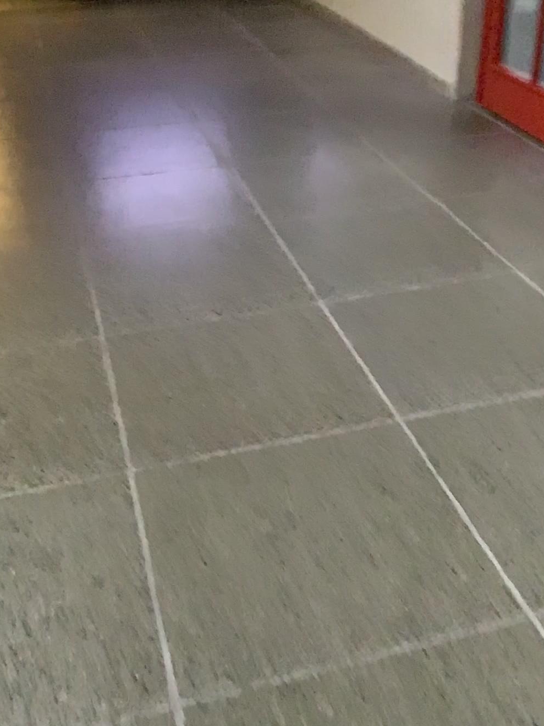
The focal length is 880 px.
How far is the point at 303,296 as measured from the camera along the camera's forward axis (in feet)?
9.24

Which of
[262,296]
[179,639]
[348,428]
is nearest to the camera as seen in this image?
[179,639]

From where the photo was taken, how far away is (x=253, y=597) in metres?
1.74

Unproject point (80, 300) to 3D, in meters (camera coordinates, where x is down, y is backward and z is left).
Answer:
(-0.20, -2.84, 0.61)

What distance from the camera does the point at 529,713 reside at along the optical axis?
1488 mm

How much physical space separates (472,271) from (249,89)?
97.8 inches

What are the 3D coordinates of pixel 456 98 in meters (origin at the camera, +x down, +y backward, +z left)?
(-1.38, -4.58, -0.96)

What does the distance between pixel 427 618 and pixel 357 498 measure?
38 cm

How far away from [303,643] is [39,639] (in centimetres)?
50

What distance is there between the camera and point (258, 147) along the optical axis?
4089 millimetres

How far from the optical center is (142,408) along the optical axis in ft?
7.57

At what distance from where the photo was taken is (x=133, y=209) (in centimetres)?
349

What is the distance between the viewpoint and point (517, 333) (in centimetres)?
257

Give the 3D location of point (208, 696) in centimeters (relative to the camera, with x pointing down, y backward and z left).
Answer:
(59, -154, 11)

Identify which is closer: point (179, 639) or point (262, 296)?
point (179, 639)

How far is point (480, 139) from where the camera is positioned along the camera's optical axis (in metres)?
4.13

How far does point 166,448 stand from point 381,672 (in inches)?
32.2

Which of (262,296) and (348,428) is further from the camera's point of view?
(262,296)

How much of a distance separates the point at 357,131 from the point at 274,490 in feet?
8.79

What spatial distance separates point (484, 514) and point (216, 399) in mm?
778

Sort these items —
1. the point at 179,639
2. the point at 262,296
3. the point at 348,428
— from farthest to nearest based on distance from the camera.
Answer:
the point at 262,296 → the point at 348,428 → the point at 179,639

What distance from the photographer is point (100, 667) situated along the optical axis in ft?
5.27
